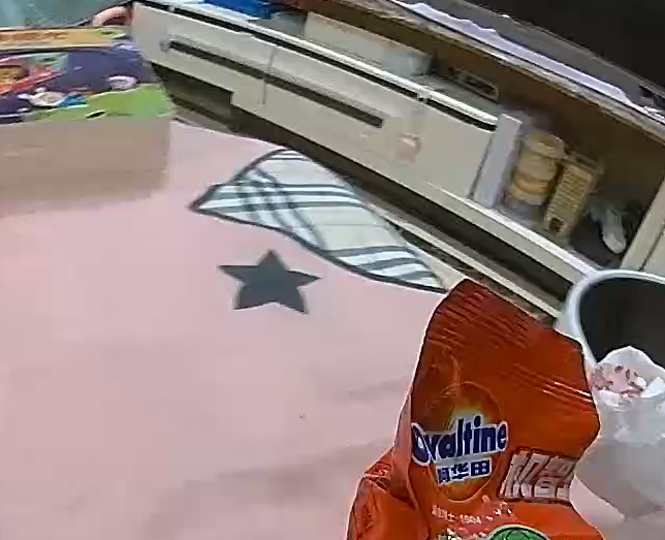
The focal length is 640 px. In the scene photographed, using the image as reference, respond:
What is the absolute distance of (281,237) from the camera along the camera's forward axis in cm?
32.1

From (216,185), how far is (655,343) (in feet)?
0.912

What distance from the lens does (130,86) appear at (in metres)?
0.353

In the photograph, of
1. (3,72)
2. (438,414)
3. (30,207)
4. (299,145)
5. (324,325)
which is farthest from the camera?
(299,145)

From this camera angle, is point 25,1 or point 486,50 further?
point 25,1

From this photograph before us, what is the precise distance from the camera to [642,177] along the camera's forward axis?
130.3 cm

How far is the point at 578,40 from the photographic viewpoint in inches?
51.93

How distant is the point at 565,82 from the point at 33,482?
4.307 ft

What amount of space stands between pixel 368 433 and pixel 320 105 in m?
1.379

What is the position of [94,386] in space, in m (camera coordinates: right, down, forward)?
(-0.085, 0.039, 0.214)

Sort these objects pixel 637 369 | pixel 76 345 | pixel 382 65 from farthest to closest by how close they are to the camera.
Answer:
pixel 382 65
pixel 76 345
pixel 637 369

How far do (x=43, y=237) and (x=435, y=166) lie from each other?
1.202 meters

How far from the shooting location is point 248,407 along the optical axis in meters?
0.223

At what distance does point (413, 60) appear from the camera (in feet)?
4.648

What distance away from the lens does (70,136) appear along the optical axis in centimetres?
30.7

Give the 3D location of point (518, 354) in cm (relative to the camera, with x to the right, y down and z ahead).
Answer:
(3.5, 1.5, 11.6)

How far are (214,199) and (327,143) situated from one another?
1.241 meters

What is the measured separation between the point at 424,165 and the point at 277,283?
1183 mm

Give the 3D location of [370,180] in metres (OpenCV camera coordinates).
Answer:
(0.089, -0.219, 1.534)

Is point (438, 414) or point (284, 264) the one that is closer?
point (438, 414)

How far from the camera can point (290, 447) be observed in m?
0.211

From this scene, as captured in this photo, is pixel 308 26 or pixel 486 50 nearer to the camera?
pixel 486 50

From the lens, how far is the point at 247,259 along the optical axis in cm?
30.0
